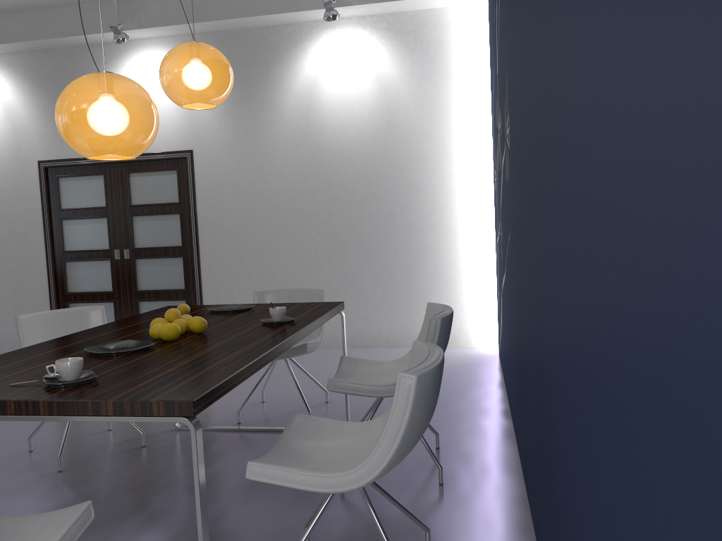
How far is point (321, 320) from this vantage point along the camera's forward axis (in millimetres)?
3132

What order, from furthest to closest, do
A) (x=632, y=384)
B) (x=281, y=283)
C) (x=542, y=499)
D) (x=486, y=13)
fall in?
(x=281, y=283), (x=486, y=13), (x=542, y=499), (x=632, y=384)

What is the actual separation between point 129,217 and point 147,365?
188 inches

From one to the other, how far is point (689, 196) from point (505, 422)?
3385 mm

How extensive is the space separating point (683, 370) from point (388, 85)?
18.5 feet

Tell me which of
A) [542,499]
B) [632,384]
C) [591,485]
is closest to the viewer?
[632,384]

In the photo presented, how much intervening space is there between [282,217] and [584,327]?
5.23 m

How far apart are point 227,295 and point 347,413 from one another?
9.99 ft

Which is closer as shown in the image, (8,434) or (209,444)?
(209,444)

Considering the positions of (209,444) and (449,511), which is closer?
(449,511)

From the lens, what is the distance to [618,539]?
950 mm

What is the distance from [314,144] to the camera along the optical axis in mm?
6119

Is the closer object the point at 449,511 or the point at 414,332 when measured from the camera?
the point at 449,511

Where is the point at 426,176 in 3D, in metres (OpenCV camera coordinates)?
(0.63, -0.90, 5.96)

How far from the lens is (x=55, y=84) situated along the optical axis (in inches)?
258

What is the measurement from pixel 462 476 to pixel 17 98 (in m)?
6.17

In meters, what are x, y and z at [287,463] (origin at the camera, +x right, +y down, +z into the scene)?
(-0.23, 0.62, 1.99)

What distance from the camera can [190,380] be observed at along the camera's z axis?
1.92 m

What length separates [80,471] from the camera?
3307mm

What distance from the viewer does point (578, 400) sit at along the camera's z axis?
1.28 metres

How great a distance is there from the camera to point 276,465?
6.31 feet

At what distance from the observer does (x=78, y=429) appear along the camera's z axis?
4.03 metres

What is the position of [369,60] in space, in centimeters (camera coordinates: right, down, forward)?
(8, -200, 596)
